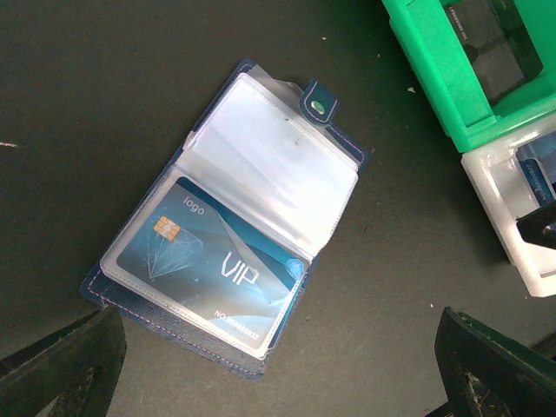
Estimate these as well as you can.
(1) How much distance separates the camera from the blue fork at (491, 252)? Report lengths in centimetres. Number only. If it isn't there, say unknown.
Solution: unknown
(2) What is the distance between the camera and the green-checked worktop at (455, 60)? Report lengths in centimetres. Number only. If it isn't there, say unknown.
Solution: unknown
